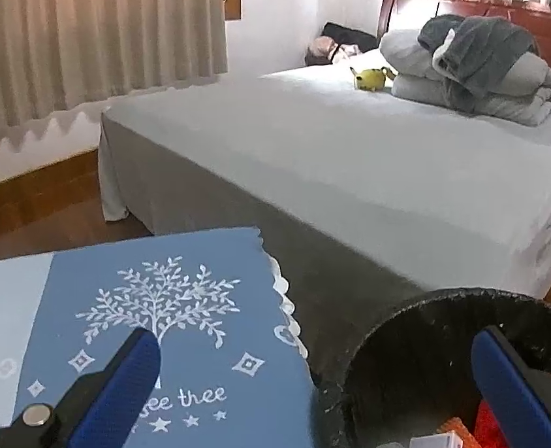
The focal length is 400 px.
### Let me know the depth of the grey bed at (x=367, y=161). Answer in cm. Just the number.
94.1

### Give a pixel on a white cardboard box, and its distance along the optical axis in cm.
not in this picture

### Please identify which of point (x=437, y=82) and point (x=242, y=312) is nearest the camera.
point (x=242, y=312)

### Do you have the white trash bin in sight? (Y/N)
N

